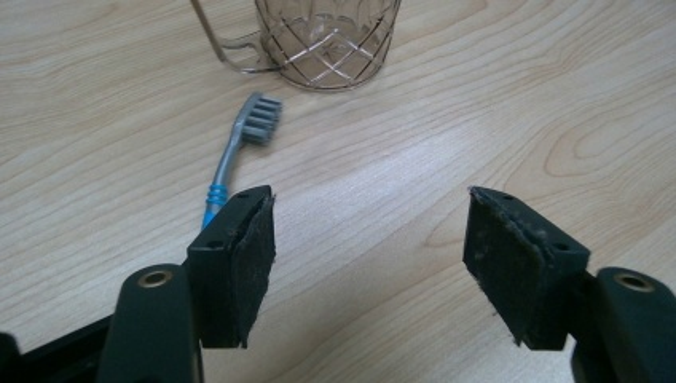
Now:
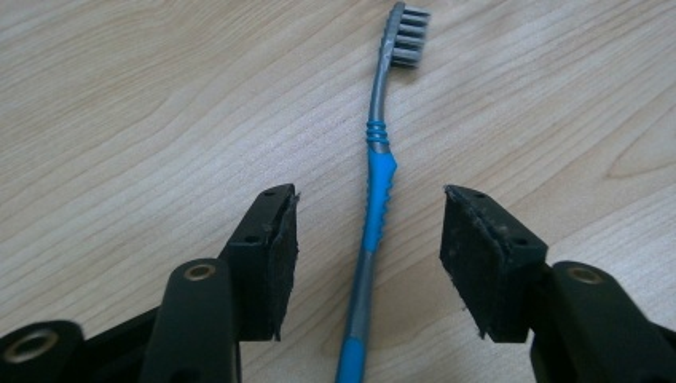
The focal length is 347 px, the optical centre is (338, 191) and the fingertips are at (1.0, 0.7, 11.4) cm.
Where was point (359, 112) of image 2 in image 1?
[210, 179]
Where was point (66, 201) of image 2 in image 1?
out of view
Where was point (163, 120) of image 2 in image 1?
[6, 175]
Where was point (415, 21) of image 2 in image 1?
[267, 107]
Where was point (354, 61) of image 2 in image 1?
[215, 136]
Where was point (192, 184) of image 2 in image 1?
[16, 238]
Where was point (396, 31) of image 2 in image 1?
[248, 113]
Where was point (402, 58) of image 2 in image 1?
[252, 134]
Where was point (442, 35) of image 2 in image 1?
[294, 122]
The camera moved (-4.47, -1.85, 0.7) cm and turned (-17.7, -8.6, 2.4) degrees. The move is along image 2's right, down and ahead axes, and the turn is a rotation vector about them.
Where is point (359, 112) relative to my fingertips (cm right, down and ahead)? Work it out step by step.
In image 1: (210, 179)
Lens distortion: small
With the camera's turn undone = (210, 179) rotated by (17.7, 8.6, -2.4) degrees = (259, 74)
Disparity in x = 259 − 359 = -100 px
Pixels from centre = 259 − 338 = -79 px
Depth = (focal length × move right − pixels from centre × move ahead) ÷ disparity = (347 × (-4.47) − (-79) × 0.7) ÷ (-100) = (-1551.09 − (-55.3)) ÷ (-100) = -1495.79 ÷ (-100) = 15.0 cm
Right of the camera = (x − centre x) × depth ÷ focal length = (359 − 338) × 15.0 ÷ 347 = 0.9 cm
Down from the camera = (y − centre y) × depth ÷ focal length = (112 − 191) × 15.0 ÷ 347 = -3.4 cm
From the fingertips = (right, down, depth) − fingertips = (0.9, -3.4, 15.0) − (1.0, 0.7, 11.4) = (-0.1, -4.1, 3.6) cm
Would the fingertips close on that exact spot? no
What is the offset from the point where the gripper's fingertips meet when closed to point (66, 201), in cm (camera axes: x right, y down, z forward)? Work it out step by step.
In image 1: out of view, so can't triangulate
Depth ≈ 15.3 cm
Right of the camera = (x − centre x) × depth ÷ focal length = (66 − 338) × 15.3 ÷ 347 = -12.0 cm
Down from the camera = (y − centre y) × depth ÷ focal length = (201 − 191) × 15.3 ÷ 347 = 0.4 cm
From the fingertips = (right, down, depth) − fingertips = (-12.0, 0.4, 15.3) − (1.0, 0.7, 11.4) = (-13.0, -0.3, 3.9) cm
Would the fingertips close on that exact spot? no
